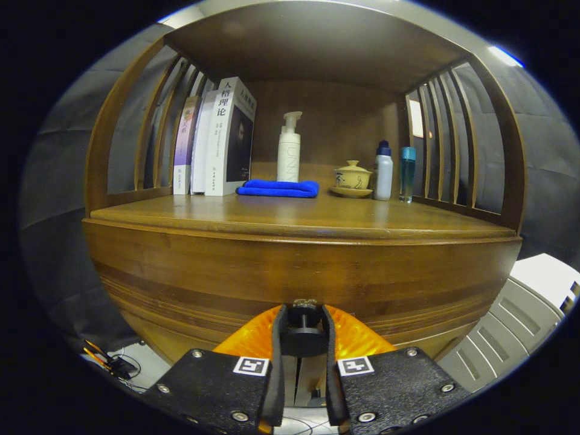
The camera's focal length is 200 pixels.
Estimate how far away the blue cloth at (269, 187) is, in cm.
34.9
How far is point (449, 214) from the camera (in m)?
0.245
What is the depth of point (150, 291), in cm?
13.6
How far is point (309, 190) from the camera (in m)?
0.328
